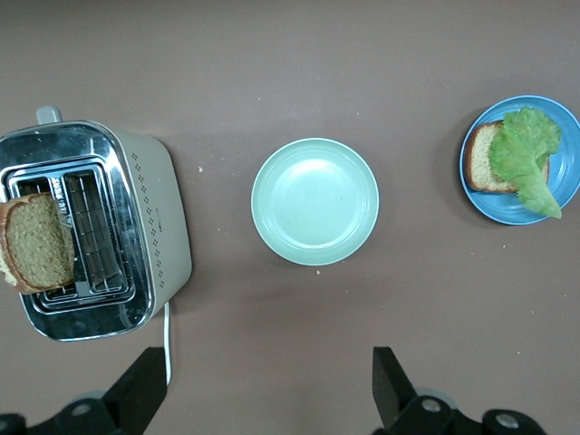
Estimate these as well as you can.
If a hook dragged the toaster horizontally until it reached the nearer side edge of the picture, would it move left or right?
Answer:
left
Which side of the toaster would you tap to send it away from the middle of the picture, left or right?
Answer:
right
